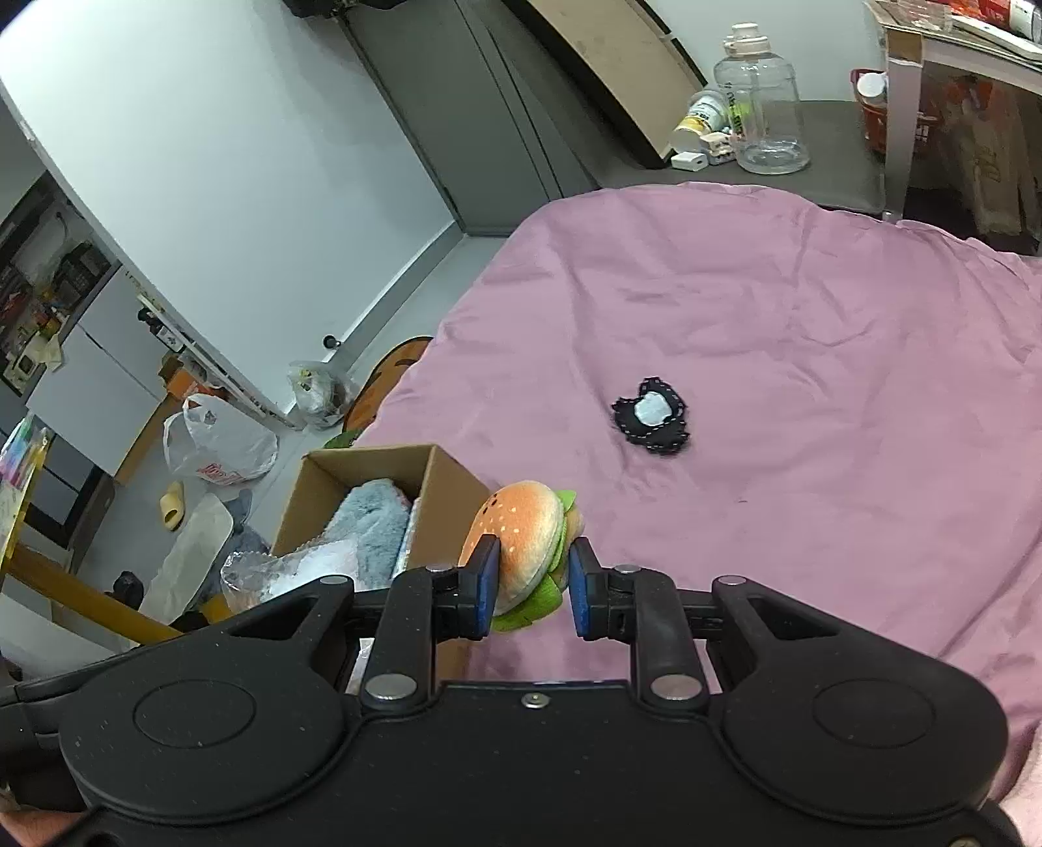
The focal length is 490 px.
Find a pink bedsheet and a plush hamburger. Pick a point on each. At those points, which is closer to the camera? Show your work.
Pink bedsheet: pixel (855, 369), depth ≈ 33.9 cm
Plush hamburger: pixel (537, 522), depth ≈ 13.8 cm
Comparison: 13.8 < 33.9
Answer: plush hamburger
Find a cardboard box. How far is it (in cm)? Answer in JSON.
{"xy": [447, 487], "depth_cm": 34.6}
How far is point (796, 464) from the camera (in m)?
0.319
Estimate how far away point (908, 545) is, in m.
0.247
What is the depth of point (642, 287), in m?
0.481
